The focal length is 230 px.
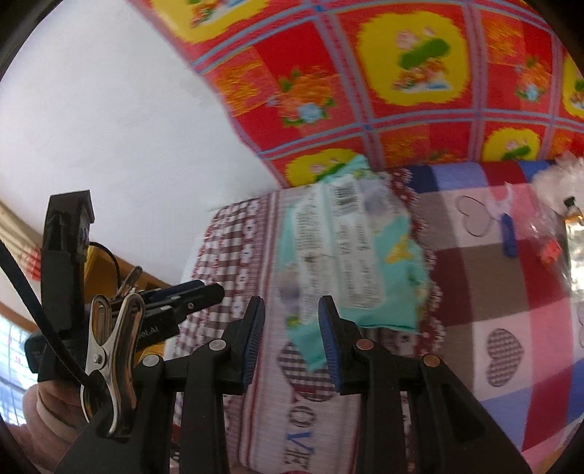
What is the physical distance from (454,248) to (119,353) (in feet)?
0.889

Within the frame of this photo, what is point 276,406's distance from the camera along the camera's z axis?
0.196 m

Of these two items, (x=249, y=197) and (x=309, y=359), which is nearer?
(x=309, y=359)

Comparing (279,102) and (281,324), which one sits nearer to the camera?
(279,102)

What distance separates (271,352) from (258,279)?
97 millimetres

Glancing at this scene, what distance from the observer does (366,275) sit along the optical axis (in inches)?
8.29

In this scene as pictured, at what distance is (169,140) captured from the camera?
0.894 feet

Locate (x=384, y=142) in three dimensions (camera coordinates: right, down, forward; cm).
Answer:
(11.3, -12.6, 24.1)

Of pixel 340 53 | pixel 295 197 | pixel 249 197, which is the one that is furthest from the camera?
pixel 249 197

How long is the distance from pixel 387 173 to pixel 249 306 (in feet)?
0.822

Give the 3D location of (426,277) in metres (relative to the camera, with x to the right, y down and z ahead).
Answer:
(0.115, 0.028, 0.169)

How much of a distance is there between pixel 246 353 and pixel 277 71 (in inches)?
9.10

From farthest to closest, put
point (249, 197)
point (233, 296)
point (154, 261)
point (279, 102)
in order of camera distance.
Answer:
point (154, 261) → point (249, 197) → point (233, 296) → point (279, 102)

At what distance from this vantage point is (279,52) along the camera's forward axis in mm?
153

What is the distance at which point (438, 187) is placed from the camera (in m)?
0.229

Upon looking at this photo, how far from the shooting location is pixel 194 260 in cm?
37.2

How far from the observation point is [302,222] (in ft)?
0.802

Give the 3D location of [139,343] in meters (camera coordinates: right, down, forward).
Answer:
(-0.086, 0.056, 0.096)

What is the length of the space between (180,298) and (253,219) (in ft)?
0.680

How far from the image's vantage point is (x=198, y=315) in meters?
0.306

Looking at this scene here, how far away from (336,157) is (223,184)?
7.63 inches

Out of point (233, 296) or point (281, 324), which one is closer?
point (281, 324)

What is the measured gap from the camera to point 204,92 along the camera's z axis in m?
0.205
